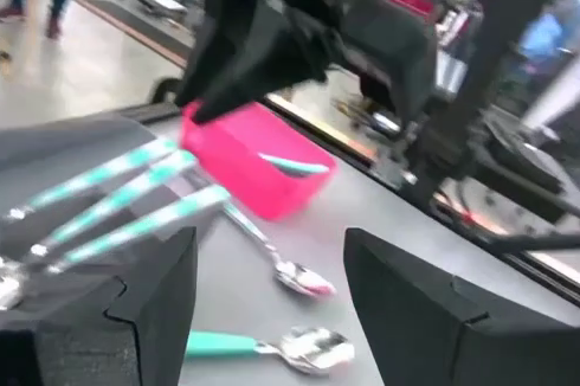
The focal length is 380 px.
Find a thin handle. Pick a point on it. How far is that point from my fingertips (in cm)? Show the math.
Where the fingertips would meet: pixel (273, 243), depth ≈ 11.0 cm
Thin handle: pixel (191, 204), depth ≈ 28.3 cm
Ahead = object depth − fingertip depth = 28.3 − 11.0 = 17.3 cm
Right of the fingertips ≈ -4.4 cm
Down from the fingertips ≈ 0.1 cm
Distance = √(ahead² + right² + down²) = √(17.3² + (-4.4)² + 0.1²) = 17.9 cm
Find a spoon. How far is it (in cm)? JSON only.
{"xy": [314, 349], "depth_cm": 31.1}
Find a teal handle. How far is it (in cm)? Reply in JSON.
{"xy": [206, 343], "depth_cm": 26.9}
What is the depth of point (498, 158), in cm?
91.3
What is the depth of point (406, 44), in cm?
14.8
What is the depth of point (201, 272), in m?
0.340
